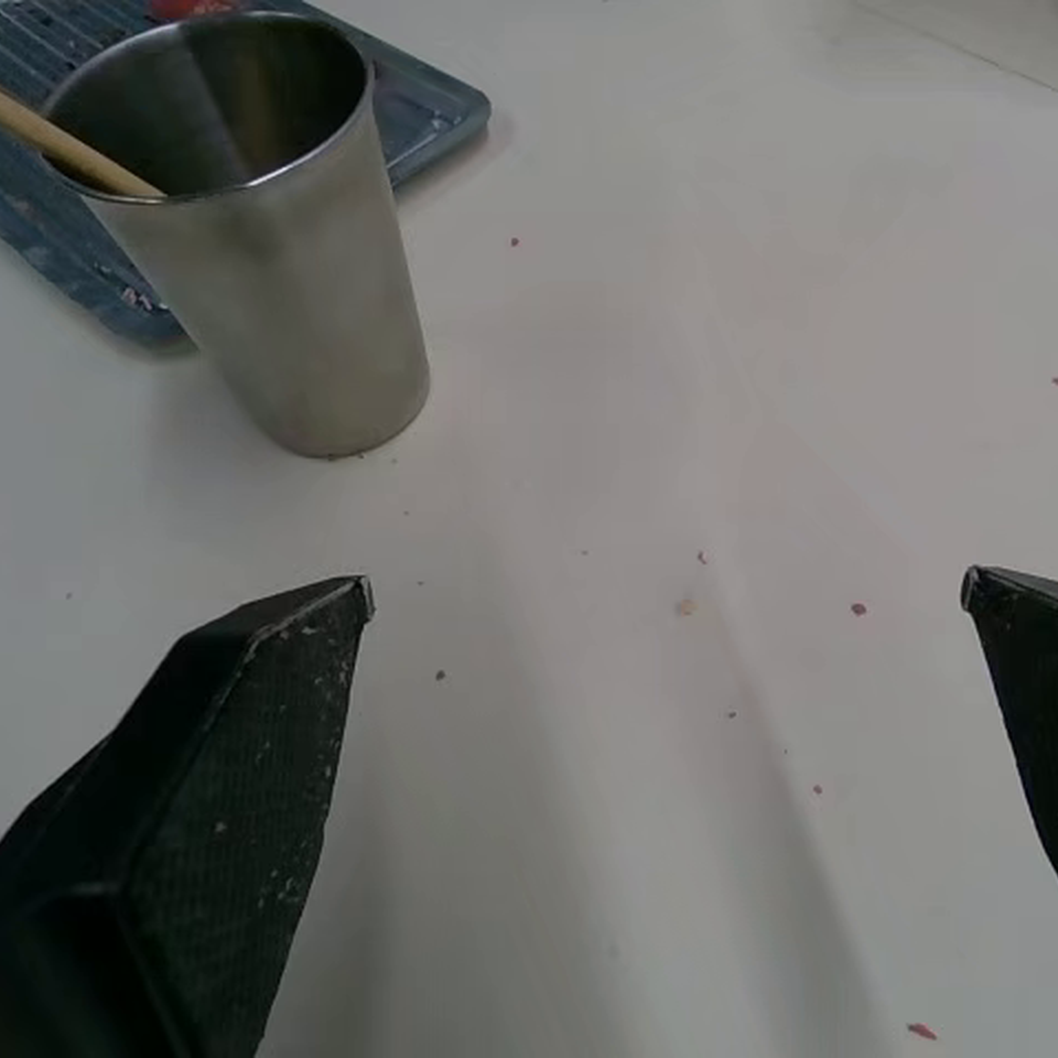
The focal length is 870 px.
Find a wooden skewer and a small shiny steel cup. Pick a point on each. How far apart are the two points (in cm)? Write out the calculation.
Wooden skewer: at (56, 144), depth ≈ 17.0 cm
Small shiny steel cup: at (272, 252), depth ≈ 18.7 cm
Gap across the image ≈ 3.9 cm
Depth gap = 18.7 − 17.0 = 1.7 cm
Distance = √(gap across the image² + depth gap²) = √(3.9² + 1.7²) = 4.3 cm
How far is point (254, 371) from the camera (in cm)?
21.5
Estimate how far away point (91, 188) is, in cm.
17.4
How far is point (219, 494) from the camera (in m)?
0.24
